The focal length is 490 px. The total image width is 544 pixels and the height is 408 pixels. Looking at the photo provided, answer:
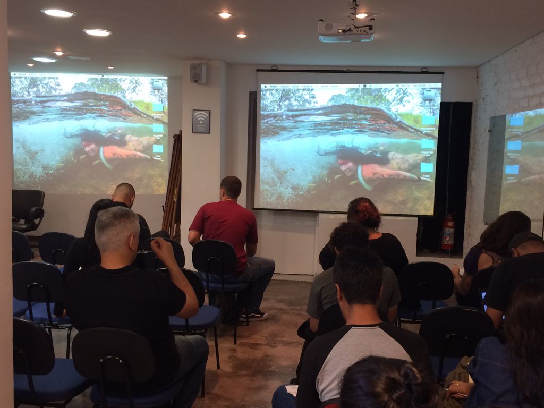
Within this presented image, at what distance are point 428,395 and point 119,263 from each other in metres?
1.58

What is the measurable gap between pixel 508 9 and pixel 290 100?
3.13m

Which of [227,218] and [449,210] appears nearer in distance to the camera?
[227,218]

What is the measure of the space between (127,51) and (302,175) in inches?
101

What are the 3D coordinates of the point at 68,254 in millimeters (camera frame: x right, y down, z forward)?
(-1214, 303, 2953)

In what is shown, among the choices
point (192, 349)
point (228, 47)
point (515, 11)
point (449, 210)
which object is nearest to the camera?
point (192, 349)

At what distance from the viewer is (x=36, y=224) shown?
24.2 feet

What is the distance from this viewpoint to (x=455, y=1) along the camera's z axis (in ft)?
11.0

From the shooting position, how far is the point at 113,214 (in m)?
2.25

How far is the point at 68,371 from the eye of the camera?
93.8 inches

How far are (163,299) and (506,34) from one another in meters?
3.79

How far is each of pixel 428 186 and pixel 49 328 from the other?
181 inches

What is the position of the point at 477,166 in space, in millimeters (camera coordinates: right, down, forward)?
(2467, -450, 5938)

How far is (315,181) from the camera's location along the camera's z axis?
6.35 metres

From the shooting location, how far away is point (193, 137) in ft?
20.1

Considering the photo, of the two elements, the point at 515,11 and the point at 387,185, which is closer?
the point at 515,11

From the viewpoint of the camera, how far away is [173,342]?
229 centimetres

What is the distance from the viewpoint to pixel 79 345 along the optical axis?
2059 mm

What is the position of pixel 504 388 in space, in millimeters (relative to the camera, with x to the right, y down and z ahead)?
(759, 602, 1610)

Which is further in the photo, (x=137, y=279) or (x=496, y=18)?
(x=496, y=18)

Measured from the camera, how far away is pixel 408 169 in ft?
20.2

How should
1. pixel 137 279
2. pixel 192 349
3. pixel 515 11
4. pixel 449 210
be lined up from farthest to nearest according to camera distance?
pixel 449 210
pixel 515 11
pixel 192 349
pixel 137 279

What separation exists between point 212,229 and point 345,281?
104 inches
